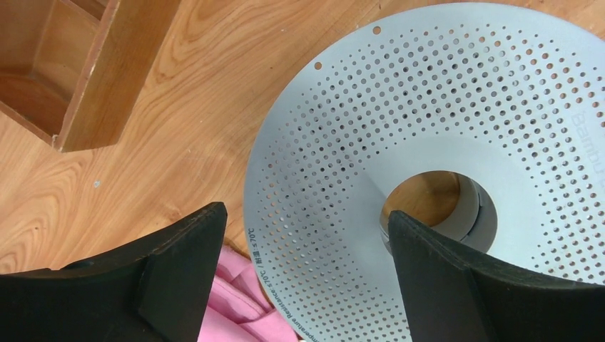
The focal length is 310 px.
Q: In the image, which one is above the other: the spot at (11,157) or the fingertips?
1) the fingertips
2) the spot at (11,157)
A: 2
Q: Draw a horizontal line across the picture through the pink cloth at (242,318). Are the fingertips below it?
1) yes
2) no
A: 2
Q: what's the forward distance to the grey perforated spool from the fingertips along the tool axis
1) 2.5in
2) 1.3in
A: 2
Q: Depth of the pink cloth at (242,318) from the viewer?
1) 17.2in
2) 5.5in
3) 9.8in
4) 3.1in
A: 3
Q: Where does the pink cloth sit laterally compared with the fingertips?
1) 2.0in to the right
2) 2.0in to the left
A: 2
